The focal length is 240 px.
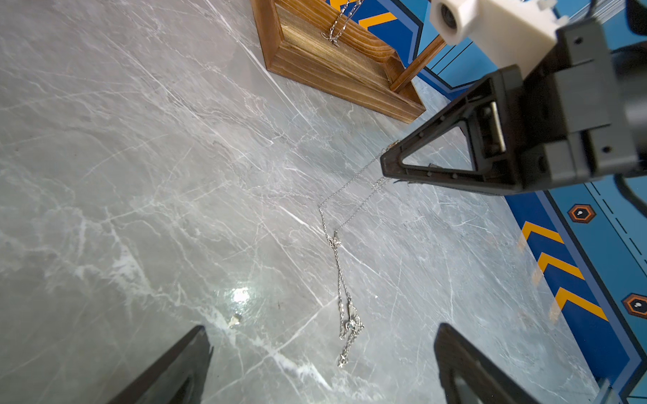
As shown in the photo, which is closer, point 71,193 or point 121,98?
point 71,193

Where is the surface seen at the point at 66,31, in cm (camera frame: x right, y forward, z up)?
(-18.1, 16.9, 11.3)

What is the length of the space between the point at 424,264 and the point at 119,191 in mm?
306

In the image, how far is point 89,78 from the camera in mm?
165

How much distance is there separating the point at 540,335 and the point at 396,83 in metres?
0.491

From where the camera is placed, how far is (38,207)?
12.5 centimetres

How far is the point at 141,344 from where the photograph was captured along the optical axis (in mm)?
127

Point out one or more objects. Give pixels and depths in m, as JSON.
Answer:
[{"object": "grey marble table", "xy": [136, 175], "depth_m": 0.157}]

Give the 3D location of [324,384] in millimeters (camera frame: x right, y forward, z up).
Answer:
(1, 172, -122)

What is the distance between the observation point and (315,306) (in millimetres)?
193

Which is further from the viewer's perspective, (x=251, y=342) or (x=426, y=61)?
(x=426, y=61)

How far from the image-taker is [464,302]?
318mm

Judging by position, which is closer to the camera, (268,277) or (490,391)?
(490,391)

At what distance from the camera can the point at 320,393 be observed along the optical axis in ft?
0.553

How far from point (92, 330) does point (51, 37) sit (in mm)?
182

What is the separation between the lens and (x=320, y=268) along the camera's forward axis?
0.210 m

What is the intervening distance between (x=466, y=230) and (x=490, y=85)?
322mm

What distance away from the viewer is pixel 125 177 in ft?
0.503
